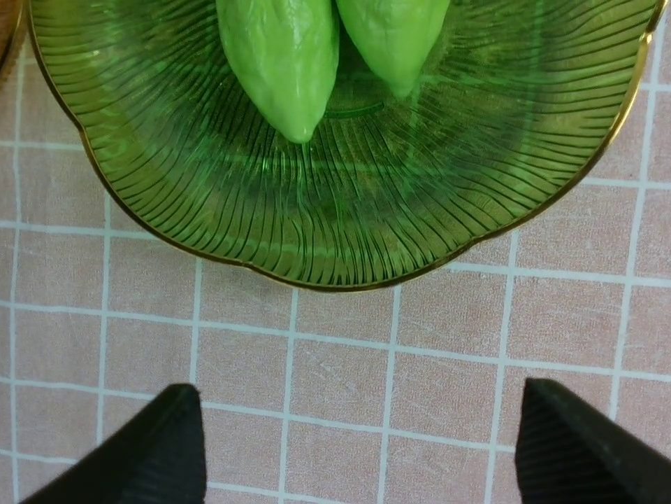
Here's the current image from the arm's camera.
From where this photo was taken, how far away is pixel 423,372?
around 291 mm
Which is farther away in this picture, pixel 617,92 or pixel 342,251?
pixel 342,251
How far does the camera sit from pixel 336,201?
around 289 mm
